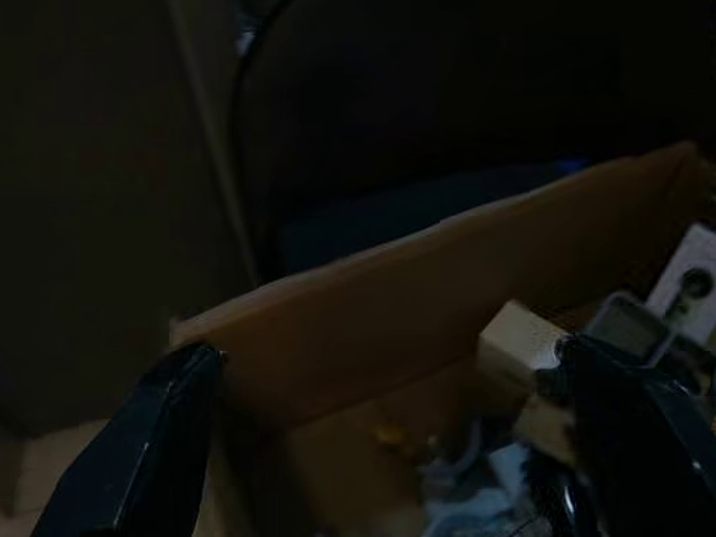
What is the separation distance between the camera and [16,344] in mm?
827

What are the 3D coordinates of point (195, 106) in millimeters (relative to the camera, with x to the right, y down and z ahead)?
(-173, -172, 614)

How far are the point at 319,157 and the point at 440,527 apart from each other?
279mm

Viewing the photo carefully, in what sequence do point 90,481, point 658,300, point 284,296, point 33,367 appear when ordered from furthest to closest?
point 33,367, point 658,300, point 284,296, point 90,481

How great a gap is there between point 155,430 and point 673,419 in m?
0.07

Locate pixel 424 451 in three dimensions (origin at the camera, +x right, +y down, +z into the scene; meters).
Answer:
(0.053, 0.146, 0.456)

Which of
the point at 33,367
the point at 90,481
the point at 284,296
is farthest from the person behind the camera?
the point at 33,367

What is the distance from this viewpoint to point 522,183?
17.02 inches

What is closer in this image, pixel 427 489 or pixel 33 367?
pixel 427 489

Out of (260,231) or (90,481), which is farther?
(260,231)

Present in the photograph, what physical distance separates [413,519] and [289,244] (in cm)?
22.3

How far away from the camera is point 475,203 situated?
1.404 ft

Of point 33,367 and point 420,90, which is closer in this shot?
point 420,90

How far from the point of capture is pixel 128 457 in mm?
73

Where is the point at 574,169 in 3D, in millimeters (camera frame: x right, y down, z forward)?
(162, -74, 435)

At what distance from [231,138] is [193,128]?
0.858ft

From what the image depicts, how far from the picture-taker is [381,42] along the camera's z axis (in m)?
0.39

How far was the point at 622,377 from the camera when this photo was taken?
90 millimetres

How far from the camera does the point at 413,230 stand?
0.42 metres

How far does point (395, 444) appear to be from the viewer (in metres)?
0.46

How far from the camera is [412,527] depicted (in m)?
0.42

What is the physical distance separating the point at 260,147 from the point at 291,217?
0.185 ft

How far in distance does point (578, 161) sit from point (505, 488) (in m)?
0.25
